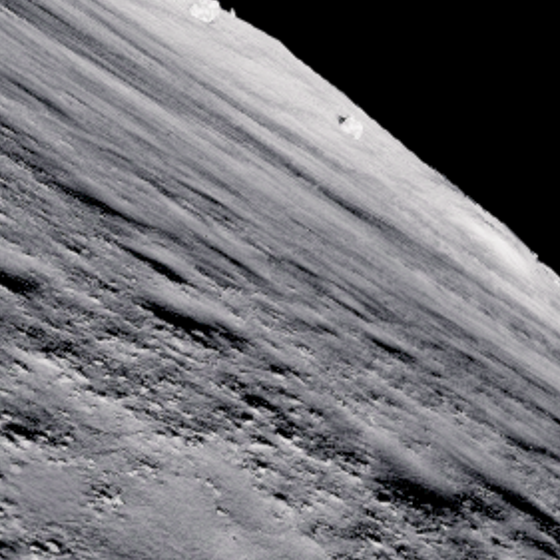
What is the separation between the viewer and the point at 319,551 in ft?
9.81

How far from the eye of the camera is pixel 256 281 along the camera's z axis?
7.38m

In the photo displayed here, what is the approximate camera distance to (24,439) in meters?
2.58

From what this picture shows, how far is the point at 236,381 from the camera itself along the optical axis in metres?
4.38

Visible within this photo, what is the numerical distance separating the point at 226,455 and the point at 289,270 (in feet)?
19.6

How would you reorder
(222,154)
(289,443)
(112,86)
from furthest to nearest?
(222,154)
(112,86)
(289,443)

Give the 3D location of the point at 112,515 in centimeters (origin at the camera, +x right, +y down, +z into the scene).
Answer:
(-66, 93, 243)

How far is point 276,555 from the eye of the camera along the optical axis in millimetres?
2764

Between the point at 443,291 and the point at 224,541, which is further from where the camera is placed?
the point at 443,291

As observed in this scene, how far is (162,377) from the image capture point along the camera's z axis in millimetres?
3798

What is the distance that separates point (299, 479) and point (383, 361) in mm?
4076

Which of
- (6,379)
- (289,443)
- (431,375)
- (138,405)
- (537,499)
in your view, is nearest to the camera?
(6,379)

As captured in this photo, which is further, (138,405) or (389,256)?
(389,256)

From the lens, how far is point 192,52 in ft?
244

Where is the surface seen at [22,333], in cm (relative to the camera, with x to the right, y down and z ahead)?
(-132, 30, 336)

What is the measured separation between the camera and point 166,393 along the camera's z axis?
3.64m

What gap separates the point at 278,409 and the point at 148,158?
7.18m

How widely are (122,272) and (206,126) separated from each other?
772 inches

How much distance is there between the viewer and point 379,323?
953 cm

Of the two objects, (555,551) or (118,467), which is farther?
(555,551)

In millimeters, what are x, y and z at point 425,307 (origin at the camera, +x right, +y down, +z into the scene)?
(3387, 719, 14651)

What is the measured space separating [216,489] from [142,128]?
37.3ft

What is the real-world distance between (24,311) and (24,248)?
3.15 feet
